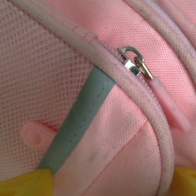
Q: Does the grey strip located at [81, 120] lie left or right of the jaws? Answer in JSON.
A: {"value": "left"}
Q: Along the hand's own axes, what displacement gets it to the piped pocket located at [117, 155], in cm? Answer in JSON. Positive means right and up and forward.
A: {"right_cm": 0.2, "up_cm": 2.0, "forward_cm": -0.8}
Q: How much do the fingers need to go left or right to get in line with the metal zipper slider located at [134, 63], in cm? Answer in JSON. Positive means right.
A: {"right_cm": 0.9}
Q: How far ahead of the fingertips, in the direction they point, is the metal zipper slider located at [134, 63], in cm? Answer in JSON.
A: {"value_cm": 0.6}
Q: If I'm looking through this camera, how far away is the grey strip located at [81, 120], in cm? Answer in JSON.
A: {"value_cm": 7.5}
